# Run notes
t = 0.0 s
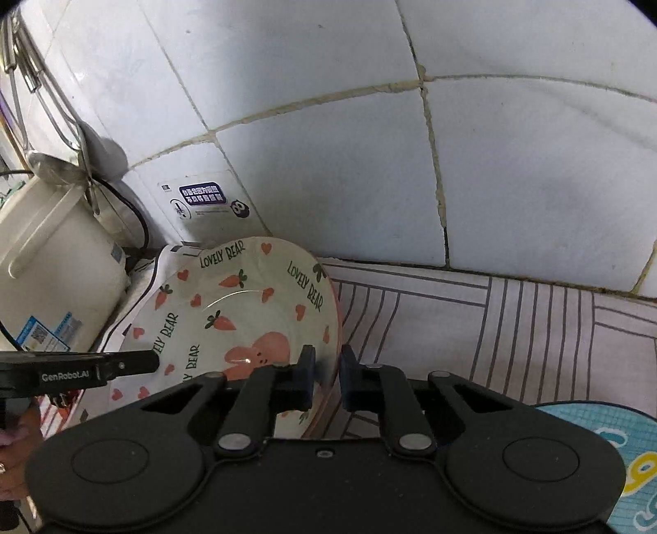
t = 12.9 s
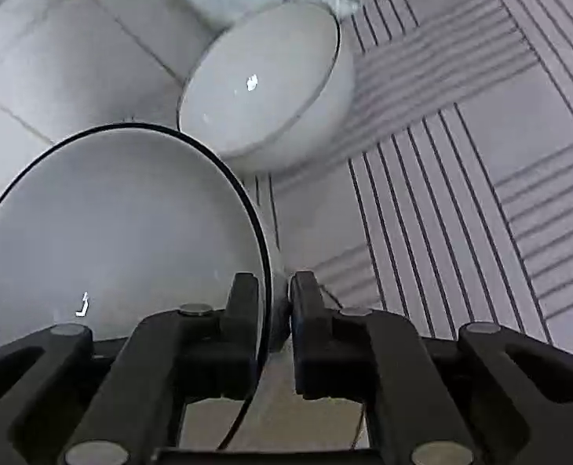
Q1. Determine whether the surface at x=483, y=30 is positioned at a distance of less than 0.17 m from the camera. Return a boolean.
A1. false

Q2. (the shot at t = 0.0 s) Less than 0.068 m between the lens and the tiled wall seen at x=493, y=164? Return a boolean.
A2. false

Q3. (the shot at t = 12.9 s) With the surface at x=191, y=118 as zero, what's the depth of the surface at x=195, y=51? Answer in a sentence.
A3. It's 0.106 m farther away.

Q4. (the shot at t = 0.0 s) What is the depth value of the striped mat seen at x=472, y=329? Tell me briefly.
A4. Maybe 0.167 m.

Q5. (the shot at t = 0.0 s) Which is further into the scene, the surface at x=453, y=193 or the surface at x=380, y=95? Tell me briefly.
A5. the surface at x=453, y=193

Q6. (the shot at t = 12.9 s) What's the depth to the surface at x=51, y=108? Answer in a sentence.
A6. It's roughly 0.497 m from the lens.

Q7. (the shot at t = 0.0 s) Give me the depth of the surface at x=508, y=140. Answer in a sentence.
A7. The surface at x=508, y=140 sits about 0.120 m away.

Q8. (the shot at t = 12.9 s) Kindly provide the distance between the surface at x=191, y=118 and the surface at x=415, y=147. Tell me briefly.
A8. 0.142 m

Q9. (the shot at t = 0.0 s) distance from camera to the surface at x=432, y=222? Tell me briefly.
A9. Maybe 0.187 m.

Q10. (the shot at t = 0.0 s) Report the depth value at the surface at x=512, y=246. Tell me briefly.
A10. Looks like 0.171 m.

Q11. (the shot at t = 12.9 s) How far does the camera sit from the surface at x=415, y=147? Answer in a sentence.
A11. That's 0.312 m.

